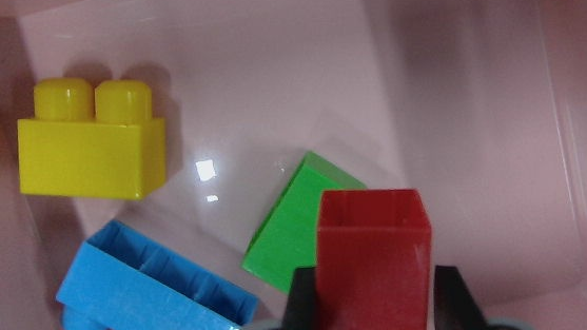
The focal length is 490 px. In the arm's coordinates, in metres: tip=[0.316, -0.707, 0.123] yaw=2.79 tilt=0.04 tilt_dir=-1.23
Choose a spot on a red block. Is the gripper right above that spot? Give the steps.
Red block: pixel (373, 246)
Going straight down, the gripper lands at: (375, 295)
Offset right in the image: about -0.001 m
Offset up in the image: about 0.026 m
Image right, in the arm's axes = (cos(yaw), sin(yaw)) = (cos(2.79), sin(2.79)) = (-0.939, 0.344)
Image up, in the arm's axes = (-sin(yaw), cos(yaw)) = (-0.344, -0.939)
Move = offset right * image right + offset up * image up = -0.001 * (-0.939, 0.344) + 0.026 * (-0.344, -0.939) = (-0.008, -0.025) m
New position = tip + move = (0.316, -0.707) + (-0.008, -0.025) = (0.308, -0.732) m
Distance to move = sqrt((-0.008)^2 + (-0.025)^2) = 0.026 m
Lined up (within 0.02 m)? 0.026 >= 0.02, so no
